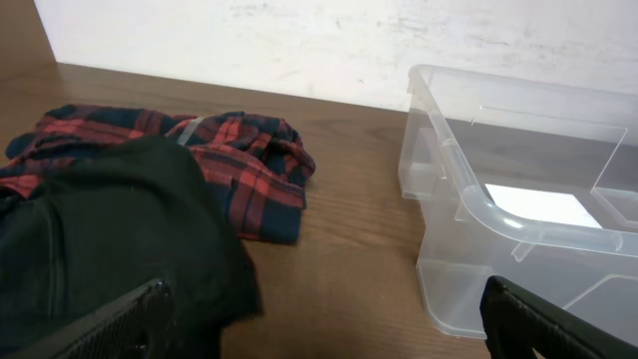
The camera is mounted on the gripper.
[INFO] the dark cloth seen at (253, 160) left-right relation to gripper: left
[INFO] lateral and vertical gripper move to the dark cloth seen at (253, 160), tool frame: 6.5 cm to the left, 4.8 cm down
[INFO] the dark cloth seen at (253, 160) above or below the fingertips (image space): above
